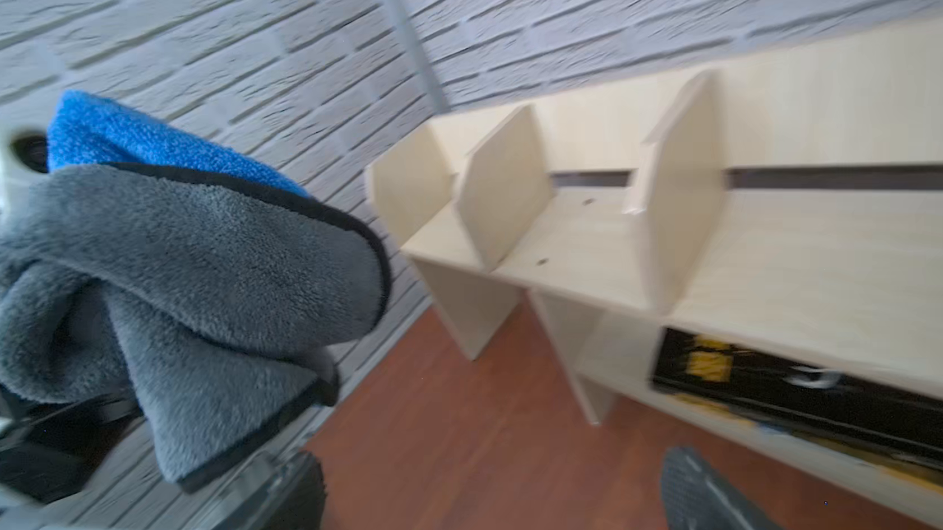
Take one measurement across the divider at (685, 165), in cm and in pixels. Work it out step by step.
Actual size ~ 16.5 cm
Endpoints: (645, 290), (715, 75)
Apparent size = sqrt((715 - 645)**2 + (290 - 75)**2) = 226 px
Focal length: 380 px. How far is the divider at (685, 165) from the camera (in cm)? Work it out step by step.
Distance from the camera = focal length * actual size / apparent size = 380 * 16.5 / 226 = 27.7 cm
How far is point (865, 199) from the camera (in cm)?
27.6
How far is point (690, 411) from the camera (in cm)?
33.9
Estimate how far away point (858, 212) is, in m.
0.270
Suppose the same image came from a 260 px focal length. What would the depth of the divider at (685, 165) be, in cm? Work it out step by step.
Distance from the camera = focal length * actual size / apparent size = 260 * 16.5 / 226 = 19.0 cm
